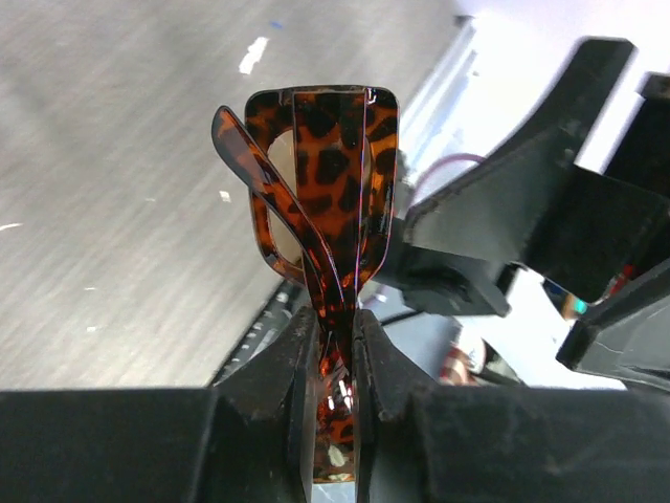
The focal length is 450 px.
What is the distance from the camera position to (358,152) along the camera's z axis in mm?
125

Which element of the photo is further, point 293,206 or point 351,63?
point 351,63

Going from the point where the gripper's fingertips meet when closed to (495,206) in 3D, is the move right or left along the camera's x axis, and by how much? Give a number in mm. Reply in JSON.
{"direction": "right", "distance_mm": 66}

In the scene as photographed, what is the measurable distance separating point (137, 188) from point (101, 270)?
48 mm

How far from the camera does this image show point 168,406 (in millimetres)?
33

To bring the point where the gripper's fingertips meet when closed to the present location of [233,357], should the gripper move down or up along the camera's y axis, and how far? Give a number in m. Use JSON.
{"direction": "down", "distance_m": 0.062}

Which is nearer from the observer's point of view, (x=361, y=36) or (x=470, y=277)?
(x=470, y=277)

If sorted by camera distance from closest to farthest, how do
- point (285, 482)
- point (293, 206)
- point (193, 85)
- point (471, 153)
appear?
1. point (285, 482)
2. point (293, 206)
3. point (193, 85)
4. point (471, 153)

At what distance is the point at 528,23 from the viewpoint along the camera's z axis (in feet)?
1.651

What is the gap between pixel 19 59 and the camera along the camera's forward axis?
0.602 ft

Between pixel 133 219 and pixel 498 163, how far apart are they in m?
0.187

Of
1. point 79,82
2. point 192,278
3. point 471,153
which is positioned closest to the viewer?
point 79,82

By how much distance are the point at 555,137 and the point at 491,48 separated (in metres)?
0.438

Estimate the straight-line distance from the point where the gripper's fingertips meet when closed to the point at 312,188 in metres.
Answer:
0.043

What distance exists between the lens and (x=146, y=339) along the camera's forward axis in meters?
0.273

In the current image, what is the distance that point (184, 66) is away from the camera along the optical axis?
0.245 m

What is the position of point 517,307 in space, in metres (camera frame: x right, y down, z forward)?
(0.144, 0.044, 0.354)

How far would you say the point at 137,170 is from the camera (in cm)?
23.9

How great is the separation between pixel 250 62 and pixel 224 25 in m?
0.027

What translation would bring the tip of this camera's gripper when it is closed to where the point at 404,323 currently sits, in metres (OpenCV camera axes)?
(0.092, 0.075, 0.441)

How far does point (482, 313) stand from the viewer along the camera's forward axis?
34.6cm

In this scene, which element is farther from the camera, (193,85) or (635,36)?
(635,36)

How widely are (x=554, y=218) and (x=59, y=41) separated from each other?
227 millimetres

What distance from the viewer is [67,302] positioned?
8.96 inches

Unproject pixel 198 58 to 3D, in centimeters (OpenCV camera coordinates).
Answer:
(-7.5, -10.6, 24.9)

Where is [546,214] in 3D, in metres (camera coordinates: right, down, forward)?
(0.093, -0.016, 0.196)

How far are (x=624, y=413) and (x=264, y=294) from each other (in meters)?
0.331
